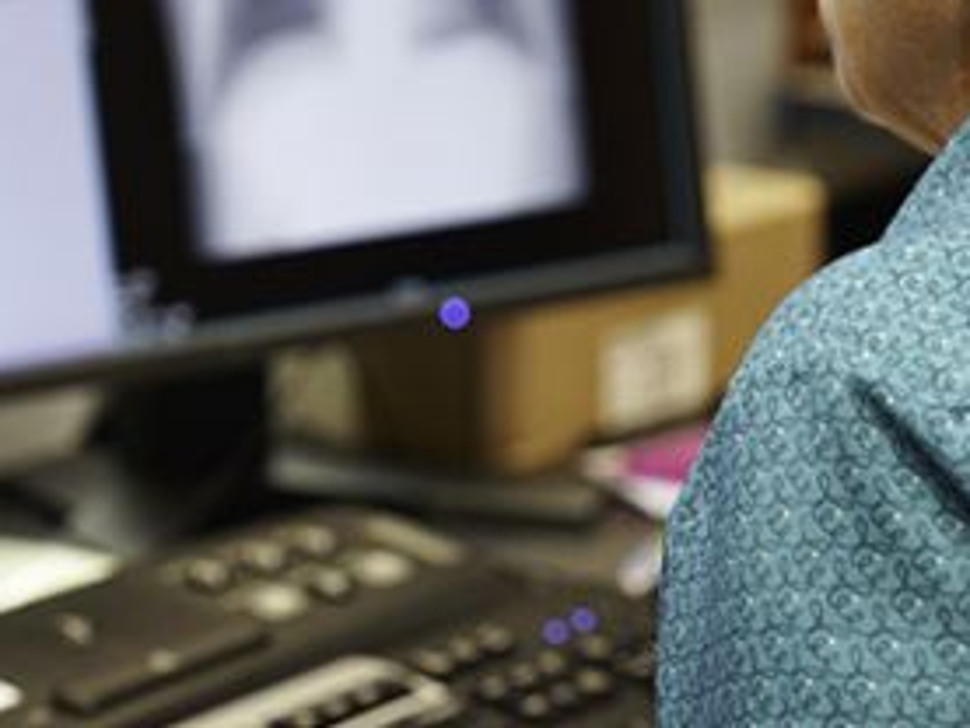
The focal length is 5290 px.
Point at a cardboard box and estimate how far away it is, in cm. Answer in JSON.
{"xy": [593, 348], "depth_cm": 233.7}
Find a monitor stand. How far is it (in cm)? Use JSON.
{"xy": [250, 470], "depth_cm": 229.4}
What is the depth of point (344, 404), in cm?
236.6
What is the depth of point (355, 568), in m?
2.06
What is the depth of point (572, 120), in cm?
226.0
